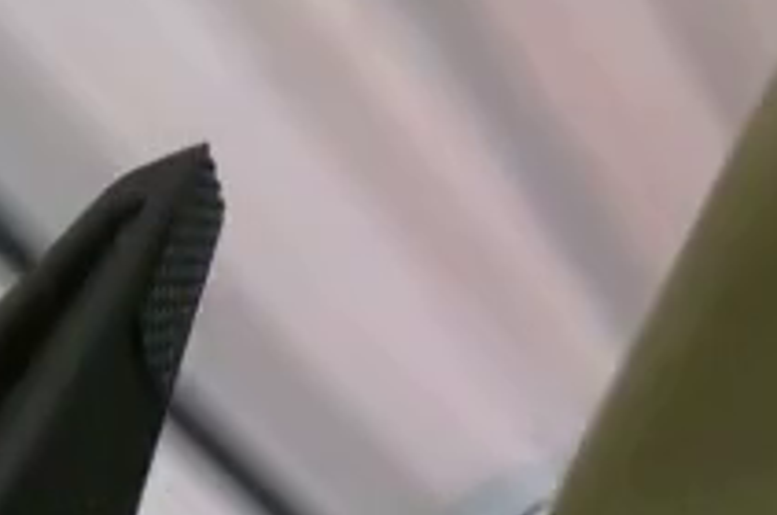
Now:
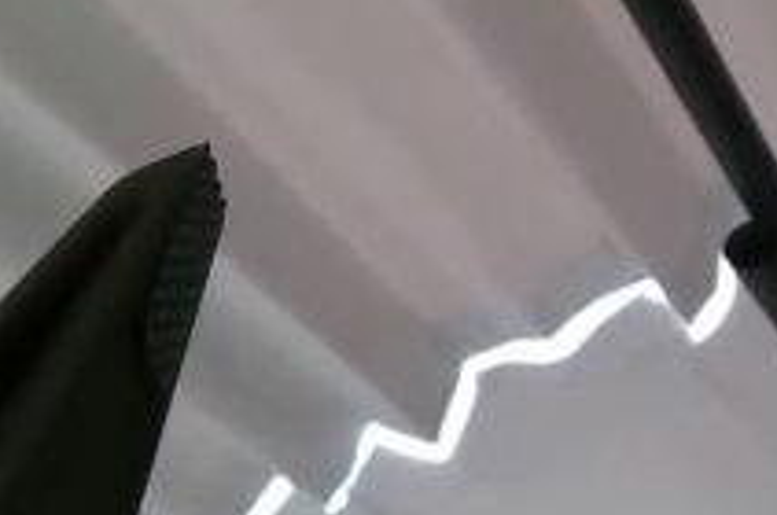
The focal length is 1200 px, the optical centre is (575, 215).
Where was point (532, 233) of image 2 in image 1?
out of view
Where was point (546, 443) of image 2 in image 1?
out of view
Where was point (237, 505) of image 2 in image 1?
out of view
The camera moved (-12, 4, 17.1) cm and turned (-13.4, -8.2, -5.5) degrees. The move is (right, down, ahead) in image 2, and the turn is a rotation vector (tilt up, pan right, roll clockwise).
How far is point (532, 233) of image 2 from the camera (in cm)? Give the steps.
Match in image 1: out of view, so can't triangulate
Depth by eye ≈ 143.0 cm
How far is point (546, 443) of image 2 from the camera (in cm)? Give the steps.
Match in image 1: out of view, so can't triangulate
Depth by eye ≈ 144.3 cm
